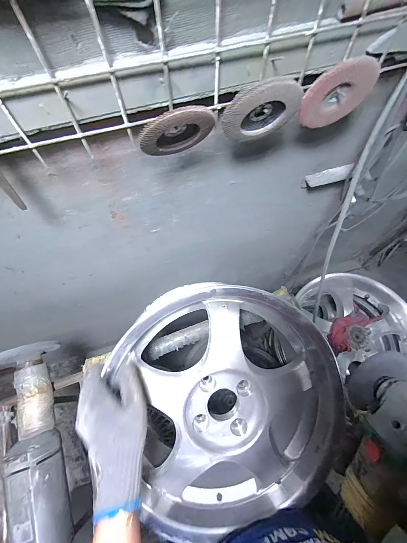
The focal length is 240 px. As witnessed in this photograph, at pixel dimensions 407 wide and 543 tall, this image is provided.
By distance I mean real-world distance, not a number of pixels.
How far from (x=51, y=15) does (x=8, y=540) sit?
2.393 ft

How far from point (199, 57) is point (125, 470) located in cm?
48.9

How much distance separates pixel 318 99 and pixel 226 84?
124 mm

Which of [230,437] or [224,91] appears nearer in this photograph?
[224,91]

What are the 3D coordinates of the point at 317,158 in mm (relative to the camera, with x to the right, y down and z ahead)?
(233, -230, 498)

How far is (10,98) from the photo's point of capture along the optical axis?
0.781 ft

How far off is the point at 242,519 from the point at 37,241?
0.64 m

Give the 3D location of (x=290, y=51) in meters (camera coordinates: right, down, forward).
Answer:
(0.100, -0.254, 0.281)

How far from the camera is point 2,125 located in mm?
257

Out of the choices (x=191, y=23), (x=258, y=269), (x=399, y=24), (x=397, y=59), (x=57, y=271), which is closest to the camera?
(x=191, y=23)

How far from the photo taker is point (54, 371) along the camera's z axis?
3.953ft

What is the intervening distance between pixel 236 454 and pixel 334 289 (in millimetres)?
768

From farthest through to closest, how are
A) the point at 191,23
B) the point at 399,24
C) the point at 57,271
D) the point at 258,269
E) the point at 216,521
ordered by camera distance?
the point at 258,269, the point at 57,271, the point at 216,521, the point at 399,24, the point at 191,23

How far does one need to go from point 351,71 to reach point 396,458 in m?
0.47

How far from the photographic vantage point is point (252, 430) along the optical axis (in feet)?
1.43

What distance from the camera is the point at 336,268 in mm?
1377

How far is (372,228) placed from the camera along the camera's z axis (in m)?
1.15

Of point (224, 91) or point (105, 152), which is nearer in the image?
point (224, 91)

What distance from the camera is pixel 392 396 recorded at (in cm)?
32.3

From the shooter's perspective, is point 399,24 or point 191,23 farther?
point 399,24

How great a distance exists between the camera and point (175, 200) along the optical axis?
1.645 feet

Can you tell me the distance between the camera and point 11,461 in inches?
16.79

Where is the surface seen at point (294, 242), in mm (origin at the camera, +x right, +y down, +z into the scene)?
(292, -93, 786)
